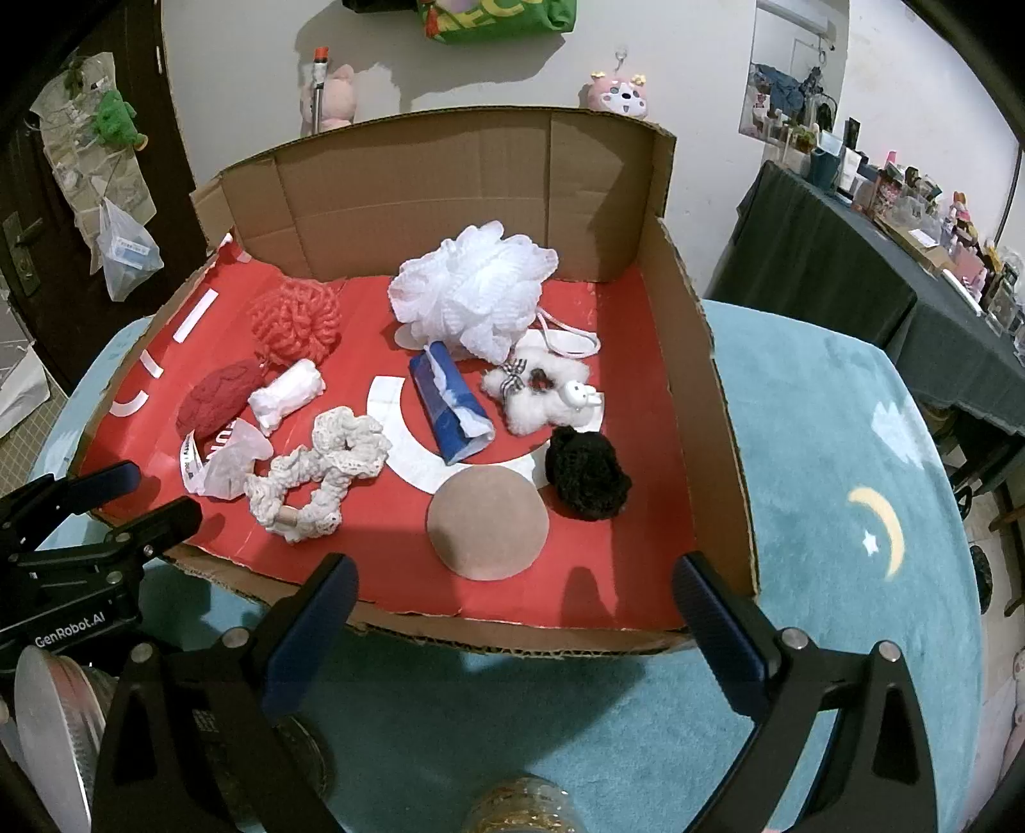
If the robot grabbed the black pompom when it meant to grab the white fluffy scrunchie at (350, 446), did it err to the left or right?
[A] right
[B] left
A
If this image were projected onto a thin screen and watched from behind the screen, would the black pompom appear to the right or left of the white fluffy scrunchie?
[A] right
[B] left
B
